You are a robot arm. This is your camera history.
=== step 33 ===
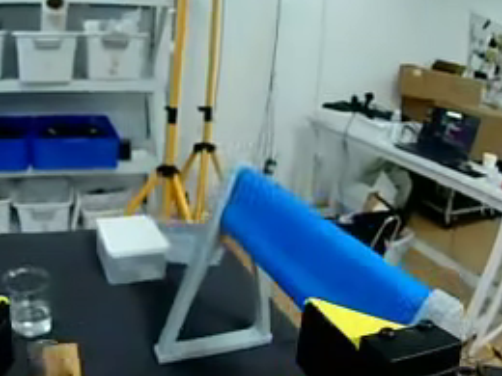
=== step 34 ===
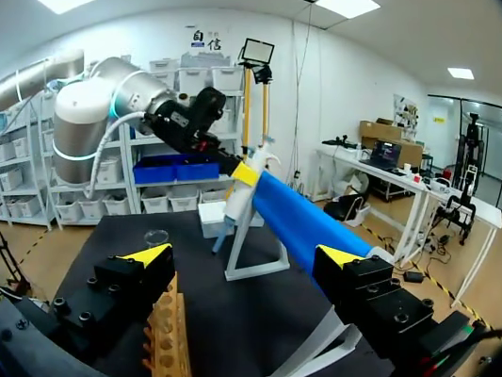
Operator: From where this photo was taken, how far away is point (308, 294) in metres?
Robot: Estimated at 0.40 m.
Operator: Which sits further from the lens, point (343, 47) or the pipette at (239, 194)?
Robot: Point (343, 47), it's more distant.
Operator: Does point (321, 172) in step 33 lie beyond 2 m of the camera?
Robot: Yes
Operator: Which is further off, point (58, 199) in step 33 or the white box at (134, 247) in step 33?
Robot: That would be point (58, 199) in step 33.
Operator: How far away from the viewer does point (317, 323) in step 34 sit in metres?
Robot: That's 0.32 m.
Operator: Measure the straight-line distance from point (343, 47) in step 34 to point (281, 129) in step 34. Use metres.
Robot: Looks like 1.84 m.
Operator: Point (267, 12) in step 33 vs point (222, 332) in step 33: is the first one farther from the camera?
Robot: Yes
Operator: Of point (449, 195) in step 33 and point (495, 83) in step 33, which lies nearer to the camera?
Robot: Point (449, 195) in step 33 is nearer the lens.
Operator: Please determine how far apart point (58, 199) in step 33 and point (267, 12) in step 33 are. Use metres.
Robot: They're about 1.78 m apart.
